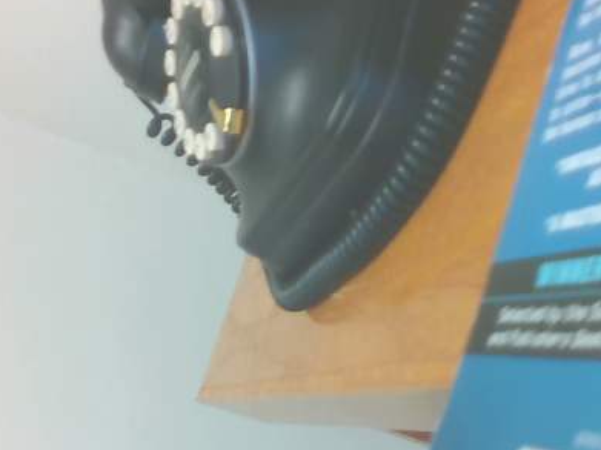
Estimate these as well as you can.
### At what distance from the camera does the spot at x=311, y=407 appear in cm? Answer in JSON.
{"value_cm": 43.3}

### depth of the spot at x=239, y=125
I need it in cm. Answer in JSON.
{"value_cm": 37.3}

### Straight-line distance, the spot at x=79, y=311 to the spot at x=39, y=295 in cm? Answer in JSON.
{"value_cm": 7.3}

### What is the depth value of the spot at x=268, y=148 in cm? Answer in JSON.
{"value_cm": 37.8}

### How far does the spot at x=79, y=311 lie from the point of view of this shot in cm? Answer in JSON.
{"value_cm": 165.2}

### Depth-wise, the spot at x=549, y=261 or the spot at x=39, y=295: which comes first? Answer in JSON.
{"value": "spot at x=549, y=261"}

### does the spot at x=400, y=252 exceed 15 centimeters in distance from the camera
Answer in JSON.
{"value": true}

